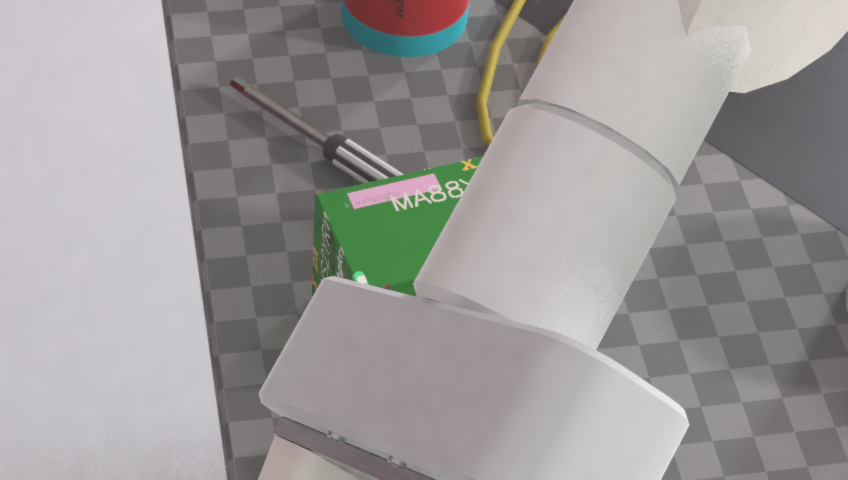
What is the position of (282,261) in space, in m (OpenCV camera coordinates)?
(-0.068, 0.010, 0.960)

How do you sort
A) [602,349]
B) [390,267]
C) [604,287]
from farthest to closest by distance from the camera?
[602,349] > [390,267] > [604,287]

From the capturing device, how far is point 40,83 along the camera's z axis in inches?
76.31

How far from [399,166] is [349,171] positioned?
0.03 m

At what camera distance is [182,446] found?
1.66 metres

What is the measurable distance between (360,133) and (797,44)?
0.51m

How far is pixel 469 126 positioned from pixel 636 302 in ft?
0.46

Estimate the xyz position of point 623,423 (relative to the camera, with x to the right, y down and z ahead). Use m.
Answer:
(0.045, 0.041, 0.446)

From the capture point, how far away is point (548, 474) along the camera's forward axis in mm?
439

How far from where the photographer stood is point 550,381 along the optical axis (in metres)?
0.44

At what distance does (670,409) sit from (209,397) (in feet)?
4.18

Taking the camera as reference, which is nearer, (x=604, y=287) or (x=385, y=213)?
(x=604, y=287)

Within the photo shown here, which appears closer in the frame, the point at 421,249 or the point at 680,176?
the point at 680,176

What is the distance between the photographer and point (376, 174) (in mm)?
983

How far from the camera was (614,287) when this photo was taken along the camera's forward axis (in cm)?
50.1

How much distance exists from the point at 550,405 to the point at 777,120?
0.63 m

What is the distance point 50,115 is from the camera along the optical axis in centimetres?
191.0

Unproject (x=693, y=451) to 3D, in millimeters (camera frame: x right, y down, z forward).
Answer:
(122, 95, 900)

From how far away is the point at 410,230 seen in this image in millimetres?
882

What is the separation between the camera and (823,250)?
98.7 cm

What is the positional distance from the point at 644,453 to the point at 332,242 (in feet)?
1.46

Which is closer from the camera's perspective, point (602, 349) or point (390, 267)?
point (390, 267)

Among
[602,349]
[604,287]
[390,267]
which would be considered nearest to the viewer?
[604,287]
